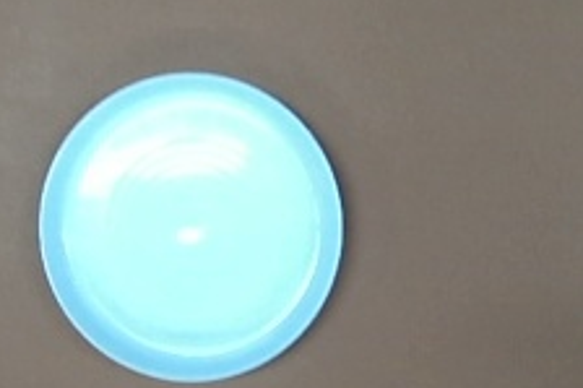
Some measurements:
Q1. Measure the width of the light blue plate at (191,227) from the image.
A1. Approximately 185 millimetres.

